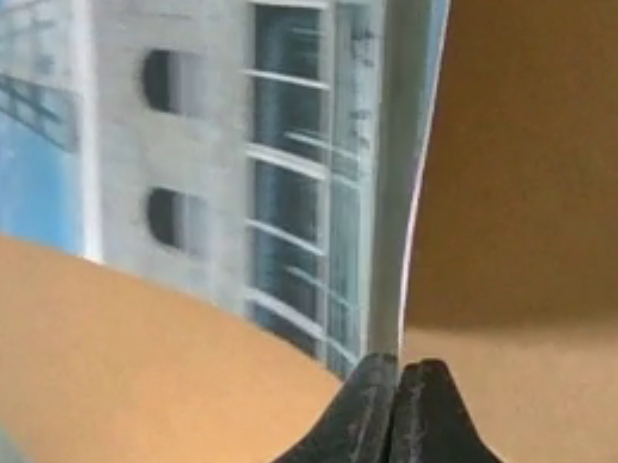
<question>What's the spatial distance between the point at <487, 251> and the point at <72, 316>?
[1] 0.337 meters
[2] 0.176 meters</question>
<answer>[2]</answer>
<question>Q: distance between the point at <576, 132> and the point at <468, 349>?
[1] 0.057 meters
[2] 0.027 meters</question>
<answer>[1]</answer>
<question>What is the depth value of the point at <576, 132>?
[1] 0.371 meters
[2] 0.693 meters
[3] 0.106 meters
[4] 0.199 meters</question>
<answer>[4]</answer>
